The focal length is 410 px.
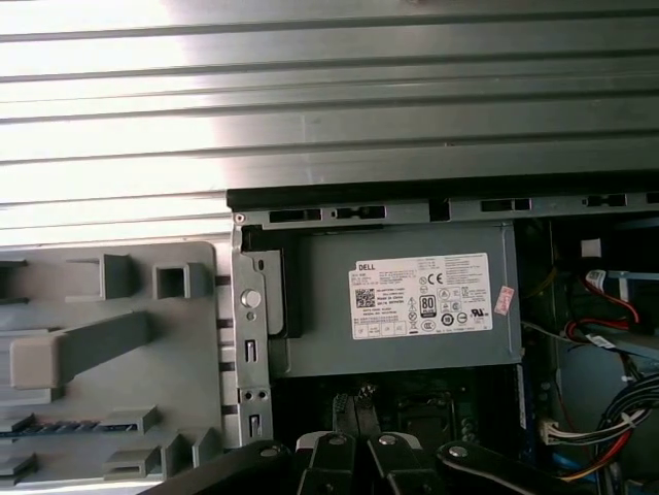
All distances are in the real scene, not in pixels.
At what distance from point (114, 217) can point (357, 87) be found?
0.850ft

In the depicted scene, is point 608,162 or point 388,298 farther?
point 608,162

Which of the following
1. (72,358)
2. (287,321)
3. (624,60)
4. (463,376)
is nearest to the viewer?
(287,321)

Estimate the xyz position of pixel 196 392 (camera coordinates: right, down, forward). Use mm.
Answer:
(-120, 127, 370)

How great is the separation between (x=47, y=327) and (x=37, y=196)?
0.12m

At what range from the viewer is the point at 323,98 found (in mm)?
386

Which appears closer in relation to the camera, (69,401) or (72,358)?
(72,358)

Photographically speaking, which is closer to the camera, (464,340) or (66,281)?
(464,340)

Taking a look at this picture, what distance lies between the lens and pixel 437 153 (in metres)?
0.39

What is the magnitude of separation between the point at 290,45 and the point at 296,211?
9.74 inches

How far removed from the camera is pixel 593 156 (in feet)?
1.26

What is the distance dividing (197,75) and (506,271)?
32.7 centimetres

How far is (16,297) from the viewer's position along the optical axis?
0.37 metres

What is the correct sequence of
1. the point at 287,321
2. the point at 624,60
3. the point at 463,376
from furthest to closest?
the point at 624,60, the point at 463,376, the point at 287,321

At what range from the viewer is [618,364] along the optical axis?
1.204 ft

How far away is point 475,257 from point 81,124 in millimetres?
372

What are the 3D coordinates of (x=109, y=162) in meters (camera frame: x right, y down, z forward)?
(-0.205, -0.085, 0.381)

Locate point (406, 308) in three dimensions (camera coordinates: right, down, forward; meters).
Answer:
(0.043, 0.030, 0.223)

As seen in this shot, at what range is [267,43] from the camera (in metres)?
0.39

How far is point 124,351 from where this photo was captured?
1.081 ft

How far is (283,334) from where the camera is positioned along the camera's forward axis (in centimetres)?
21.1

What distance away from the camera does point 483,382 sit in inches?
14.25

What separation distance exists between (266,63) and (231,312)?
238 millimetres
